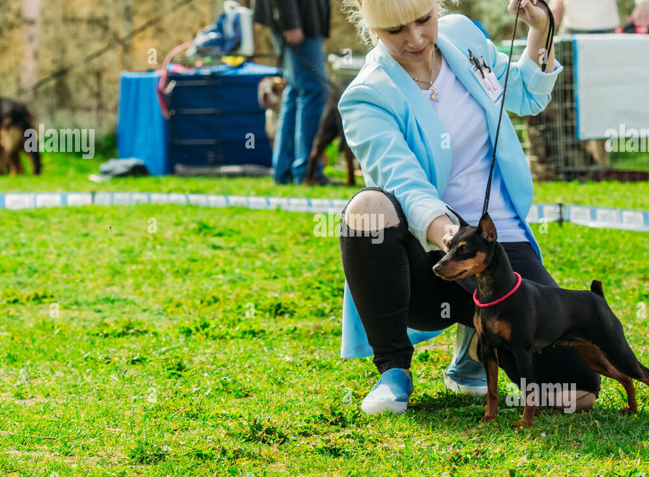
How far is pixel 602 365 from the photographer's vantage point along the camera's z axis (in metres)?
3.18

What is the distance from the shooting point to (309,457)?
2.97 meters

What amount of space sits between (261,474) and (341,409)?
592 mm

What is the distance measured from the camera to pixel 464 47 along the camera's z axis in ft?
11.7

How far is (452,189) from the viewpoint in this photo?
11.3 feet

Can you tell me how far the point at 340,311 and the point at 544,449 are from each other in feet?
7.36

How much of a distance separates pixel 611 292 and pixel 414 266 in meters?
2.13

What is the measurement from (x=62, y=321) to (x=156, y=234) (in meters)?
2.15

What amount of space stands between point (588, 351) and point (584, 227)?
3614 millimetres

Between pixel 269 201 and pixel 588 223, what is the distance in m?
2.54

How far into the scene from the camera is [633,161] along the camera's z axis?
9.44 metres

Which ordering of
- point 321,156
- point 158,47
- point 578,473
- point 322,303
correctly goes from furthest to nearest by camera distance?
point 158,47
point 321,156
point 322,303
point 578,473

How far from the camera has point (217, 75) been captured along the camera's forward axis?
1092 cm

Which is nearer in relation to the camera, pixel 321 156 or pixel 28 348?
pixel 28 348

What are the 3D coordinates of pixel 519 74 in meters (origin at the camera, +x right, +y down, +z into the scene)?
(0.70, -0.59, 3.58)

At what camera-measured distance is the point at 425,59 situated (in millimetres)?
3401

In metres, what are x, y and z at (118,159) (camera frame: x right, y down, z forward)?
(-2.25, -0.86, 11.01)

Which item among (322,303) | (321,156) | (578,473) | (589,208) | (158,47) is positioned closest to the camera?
(578,473)

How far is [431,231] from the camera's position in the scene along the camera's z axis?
311cm

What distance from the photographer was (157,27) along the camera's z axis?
1388 cm

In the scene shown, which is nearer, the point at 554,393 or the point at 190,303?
the point at 554,393

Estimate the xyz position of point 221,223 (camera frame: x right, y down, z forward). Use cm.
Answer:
(-75, -11, 730)

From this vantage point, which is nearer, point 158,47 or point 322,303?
point 322,303
